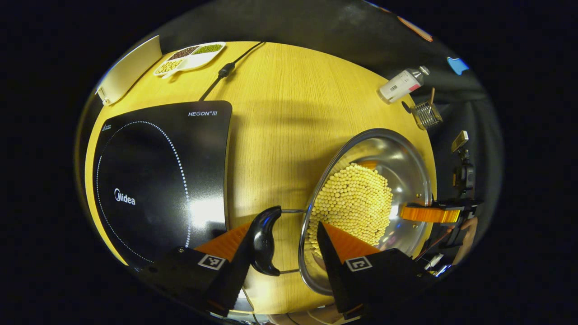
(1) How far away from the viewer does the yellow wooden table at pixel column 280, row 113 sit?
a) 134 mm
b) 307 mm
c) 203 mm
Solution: c
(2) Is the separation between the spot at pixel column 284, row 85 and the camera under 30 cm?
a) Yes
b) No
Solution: a
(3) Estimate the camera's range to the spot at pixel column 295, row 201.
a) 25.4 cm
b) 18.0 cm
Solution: b
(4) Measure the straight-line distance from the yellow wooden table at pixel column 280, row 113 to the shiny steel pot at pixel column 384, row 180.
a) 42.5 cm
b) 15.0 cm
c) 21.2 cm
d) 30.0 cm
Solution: c
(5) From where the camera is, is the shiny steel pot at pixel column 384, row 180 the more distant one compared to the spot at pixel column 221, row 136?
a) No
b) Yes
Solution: b
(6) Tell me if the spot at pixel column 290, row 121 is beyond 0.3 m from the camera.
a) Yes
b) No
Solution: b
